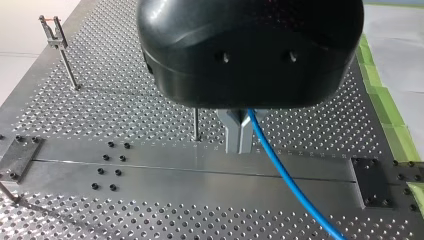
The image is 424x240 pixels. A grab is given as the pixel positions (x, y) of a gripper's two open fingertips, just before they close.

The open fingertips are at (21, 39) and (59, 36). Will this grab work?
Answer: No

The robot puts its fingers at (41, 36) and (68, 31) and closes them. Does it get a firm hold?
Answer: Yes

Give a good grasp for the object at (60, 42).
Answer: [[40, 34], [68, 32]]

